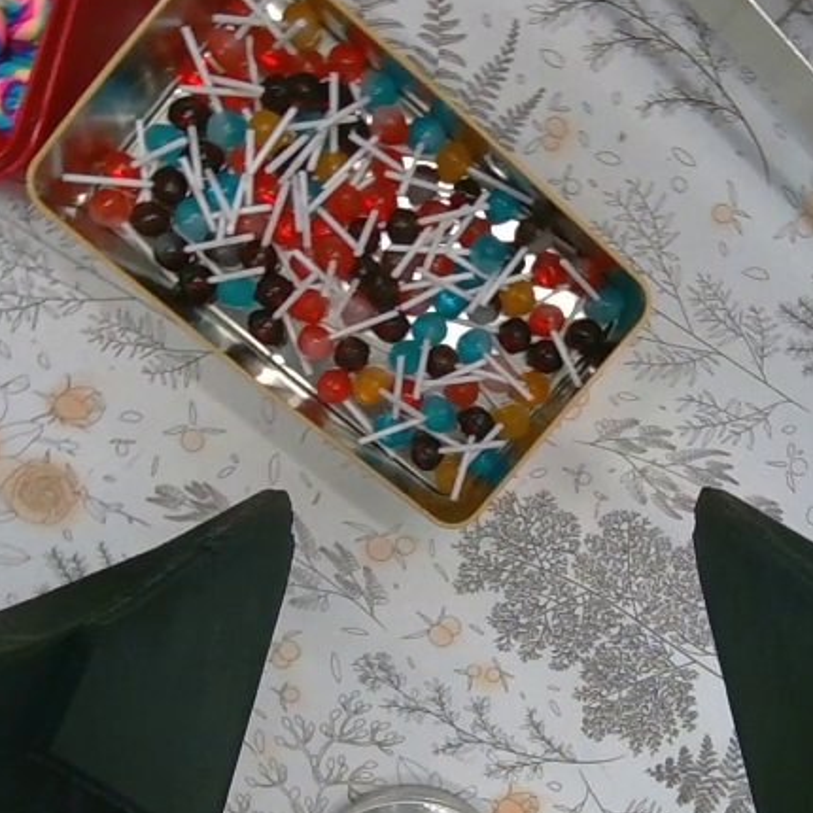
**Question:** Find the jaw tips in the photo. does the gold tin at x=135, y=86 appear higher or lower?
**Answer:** In the photo, the gold tin at x=135, y=86 appears higher than the jaw tips.

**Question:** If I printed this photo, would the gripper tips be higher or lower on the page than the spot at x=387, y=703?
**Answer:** In the photo, the gripper tips appear higher than the spot at x=387, y=703.

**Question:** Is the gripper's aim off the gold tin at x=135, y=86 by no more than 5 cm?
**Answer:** No.

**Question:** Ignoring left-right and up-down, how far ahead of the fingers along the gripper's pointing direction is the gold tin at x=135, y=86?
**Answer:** Around 6.7 in forward.

